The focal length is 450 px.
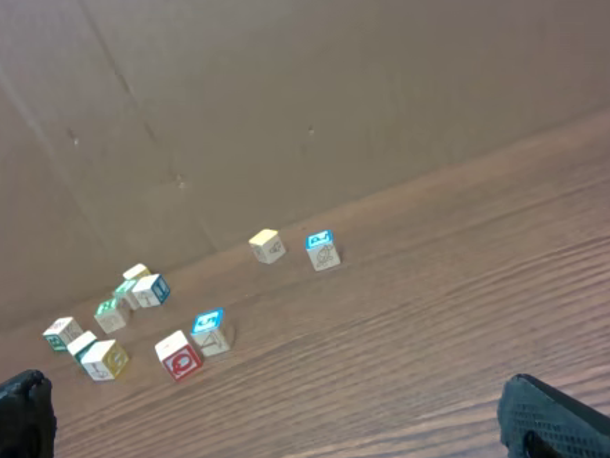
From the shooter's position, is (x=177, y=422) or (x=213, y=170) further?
(x=213, y=170)

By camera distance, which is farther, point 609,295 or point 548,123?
point 548,123

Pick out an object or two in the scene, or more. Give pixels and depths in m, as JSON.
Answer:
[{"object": "brown cardboard wall", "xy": [266, 98], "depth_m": 0.560}]

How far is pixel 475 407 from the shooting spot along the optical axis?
0.28 m

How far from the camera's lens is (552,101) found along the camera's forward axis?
57.3 cm

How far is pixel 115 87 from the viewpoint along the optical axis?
21.61 inches

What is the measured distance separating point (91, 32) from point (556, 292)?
551 millimetres

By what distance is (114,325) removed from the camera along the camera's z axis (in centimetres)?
55.0

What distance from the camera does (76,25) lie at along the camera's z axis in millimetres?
515

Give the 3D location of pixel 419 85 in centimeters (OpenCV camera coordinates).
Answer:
(14.1, -17.7, 55.9)

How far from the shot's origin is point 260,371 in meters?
0.39

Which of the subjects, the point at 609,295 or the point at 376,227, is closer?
the point at 609,295

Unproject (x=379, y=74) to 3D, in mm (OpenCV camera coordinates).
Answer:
(90, -189, 551)

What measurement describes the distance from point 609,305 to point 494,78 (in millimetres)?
343

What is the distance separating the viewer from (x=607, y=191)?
0.42 metres

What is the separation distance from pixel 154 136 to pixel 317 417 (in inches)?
16.36

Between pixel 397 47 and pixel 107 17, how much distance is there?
1.125 feet

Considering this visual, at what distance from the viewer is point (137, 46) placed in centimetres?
52.8
